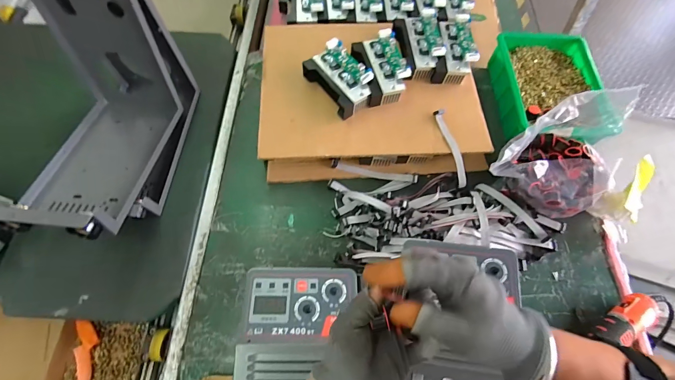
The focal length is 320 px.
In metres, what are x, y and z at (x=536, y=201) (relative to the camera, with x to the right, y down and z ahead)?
(0.319, 0.018, 0.512)

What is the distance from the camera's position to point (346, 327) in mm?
291

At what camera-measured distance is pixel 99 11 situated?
479mm

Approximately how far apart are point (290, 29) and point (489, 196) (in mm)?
494

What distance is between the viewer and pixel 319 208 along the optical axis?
0.558 metres

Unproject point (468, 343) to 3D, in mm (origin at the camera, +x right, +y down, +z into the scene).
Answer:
(93, 109, 227)

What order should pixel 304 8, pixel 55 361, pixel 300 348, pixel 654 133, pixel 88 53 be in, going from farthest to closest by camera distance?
pixel 654 133 → pixel 304 8 → pixel 88 53 → pixel 55 361 → pixel 300 348

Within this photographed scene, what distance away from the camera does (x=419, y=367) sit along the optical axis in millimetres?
411

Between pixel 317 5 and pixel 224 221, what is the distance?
0.462 m

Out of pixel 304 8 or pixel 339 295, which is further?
pixel 304 8

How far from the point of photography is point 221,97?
65.7 centimetres

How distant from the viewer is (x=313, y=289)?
430 mm

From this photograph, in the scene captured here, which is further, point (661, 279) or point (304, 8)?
point (661, 279)

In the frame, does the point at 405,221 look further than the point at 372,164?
No

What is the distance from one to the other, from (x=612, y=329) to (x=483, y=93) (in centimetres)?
46.3

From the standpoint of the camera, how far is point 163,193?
21.52 inches

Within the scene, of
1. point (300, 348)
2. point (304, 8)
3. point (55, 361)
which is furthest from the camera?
point (304, 8)

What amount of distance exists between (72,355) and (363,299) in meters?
0.520

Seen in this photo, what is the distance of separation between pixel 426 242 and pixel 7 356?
2.703 ft

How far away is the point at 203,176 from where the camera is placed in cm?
58.8

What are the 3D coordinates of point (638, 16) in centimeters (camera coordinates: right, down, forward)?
(158.3, -91.1, 167.8)

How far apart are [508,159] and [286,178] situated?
0.361 meters

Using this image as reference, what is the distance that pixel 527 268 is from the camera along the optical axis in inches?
20.49
